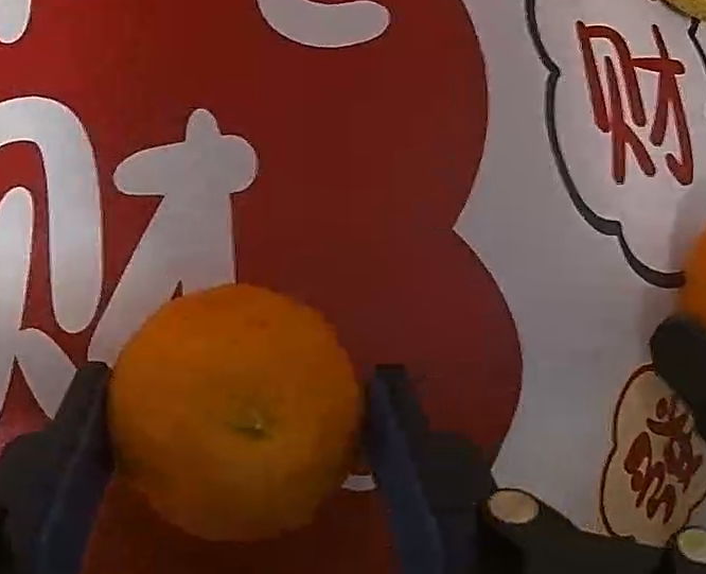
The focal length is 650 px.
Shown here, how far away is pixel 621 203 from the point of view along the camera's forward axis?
0.17m

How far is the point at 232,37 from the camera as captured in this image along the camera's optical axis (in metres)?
0.14

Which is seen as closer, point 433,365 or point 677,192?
point 433,365

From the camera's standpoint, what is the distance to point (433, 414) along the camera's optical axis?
14.5 centimetres

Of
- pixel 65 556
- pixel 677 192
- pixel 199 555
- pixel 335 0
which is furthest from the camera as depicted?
pixel 677 192

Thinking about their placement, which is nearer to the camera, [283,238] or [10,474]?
[10,474]

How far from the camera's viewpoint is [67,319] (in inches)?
4.82

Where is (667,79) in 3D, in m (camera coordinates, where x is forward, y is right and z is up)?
(0.178, 0.100, 0.060)

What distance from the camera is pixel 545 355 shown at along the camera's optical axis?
155mm

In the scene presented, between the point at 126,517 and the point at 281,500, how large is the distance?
0.135 ft

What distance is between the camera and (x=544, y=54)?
0.16m

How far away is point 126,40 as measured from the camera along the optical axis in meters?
0.13

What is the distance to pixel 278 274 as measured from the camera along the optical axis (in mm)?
136

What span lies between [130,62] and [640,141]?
138mm

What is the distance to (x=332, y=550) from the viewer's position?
0.14 m

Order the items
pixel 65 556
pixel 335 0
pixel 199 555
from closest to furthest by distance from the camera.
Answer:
pixel 65 556
pixel 199 555
pixel 335 0

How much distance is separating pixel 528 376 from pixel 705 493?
79 millimetres

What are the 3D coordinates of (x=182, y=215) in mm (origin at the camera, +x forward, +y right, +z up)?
(131, -35, 15)

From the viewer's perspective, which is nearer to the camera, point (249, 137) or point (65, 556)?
point (65, 556)

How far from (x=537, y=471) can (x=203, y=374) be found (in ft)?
0.30

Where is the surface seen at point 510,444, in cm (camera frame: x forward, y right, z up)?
(15.0, 3.8, -3.7)

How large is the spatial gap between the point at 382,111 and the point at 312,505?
88 mm
